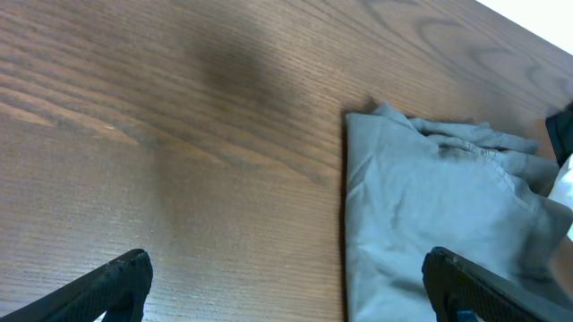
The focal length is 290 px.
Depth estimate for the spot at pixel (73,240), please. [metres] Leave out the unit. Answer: 0.214
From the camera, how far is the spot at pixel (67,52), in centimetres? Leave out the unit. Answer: 23.5
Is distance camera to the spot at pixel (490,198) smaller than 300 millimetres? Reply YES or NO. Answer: NO
